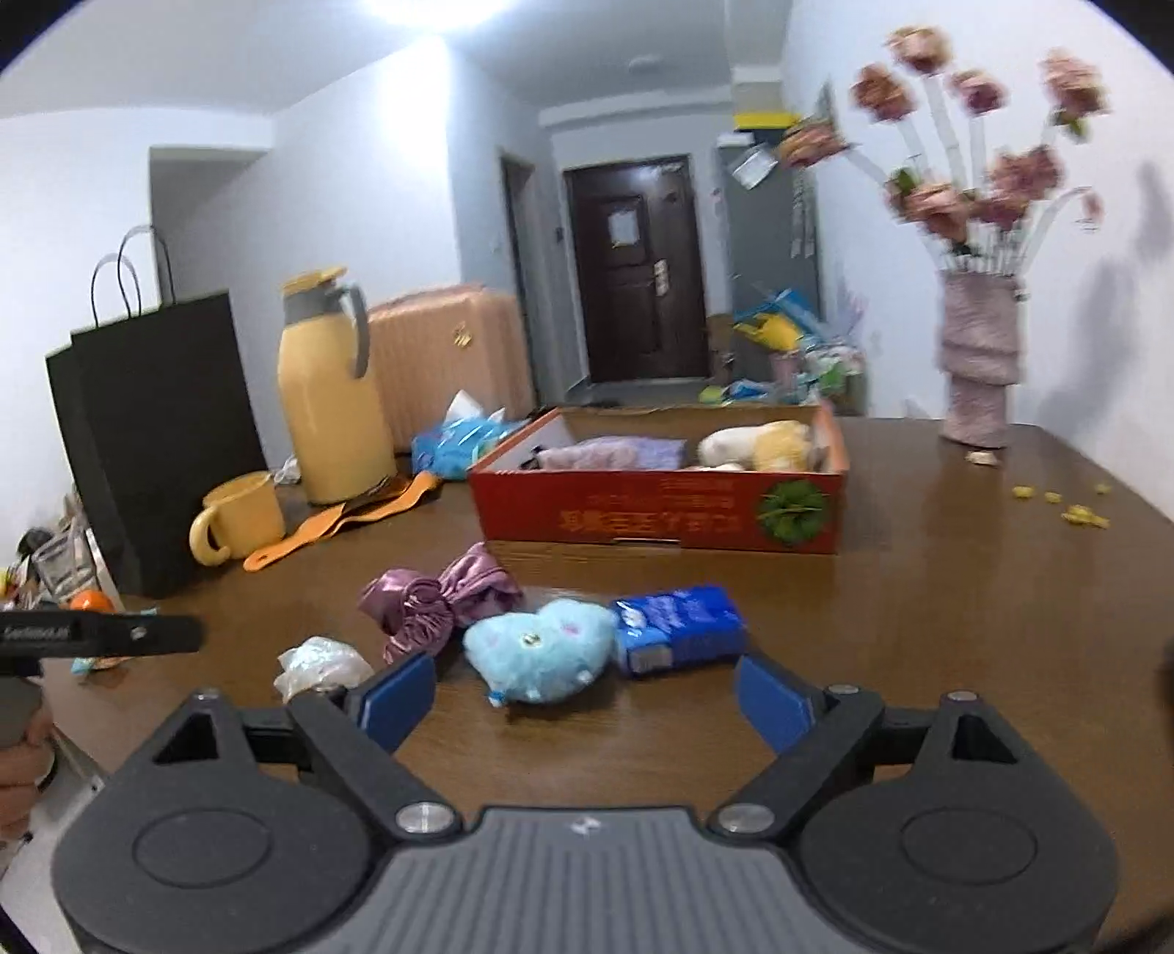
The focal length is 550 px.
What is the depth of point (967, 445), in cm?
61.5
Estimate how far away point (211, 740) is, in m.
0.069
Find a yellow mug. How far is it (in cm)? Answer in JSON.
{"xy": [238, 514], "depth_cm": 54.1}
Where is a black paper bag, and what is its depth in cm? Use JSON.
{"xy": [154, 434], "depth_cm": 48.0}
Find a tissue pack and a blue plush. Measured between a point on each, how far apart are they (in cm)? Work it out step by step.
Tissue pack: pixel (678, 628), depth ≈ 31.6 cm
Blue plush: pixel (543, 650), depth ≈ 29.7 cm
Difference in the image plane ≈ 7.8 cm
Depth difference = 31.6 − 29.7 = 1.9 cm
Distance = √(difference in the image plane² + depth difference²) = √(7.8² + 1.9²) = 8.0 cm
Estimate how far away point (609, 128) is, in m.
3.939
